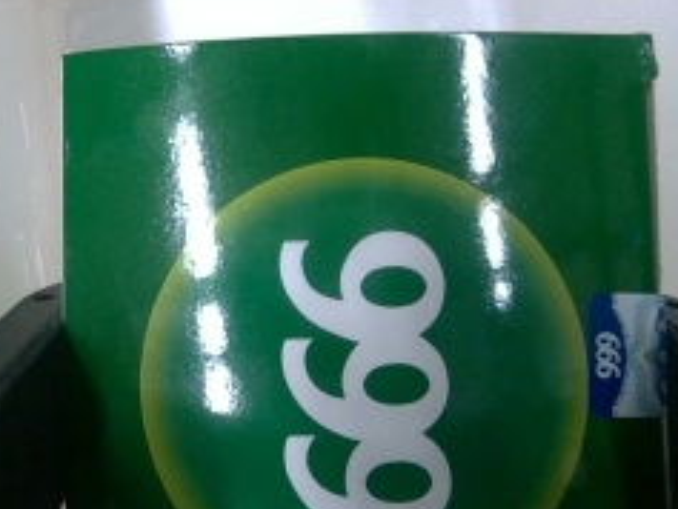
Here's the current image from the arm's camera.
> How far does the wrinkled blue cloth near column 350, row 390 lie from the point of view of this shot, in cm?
I can't answer that: there isn't a wrinkled blue cloth in the photo.
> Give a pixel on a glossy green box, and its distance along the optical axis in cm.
column 364, row 373, 8 cm
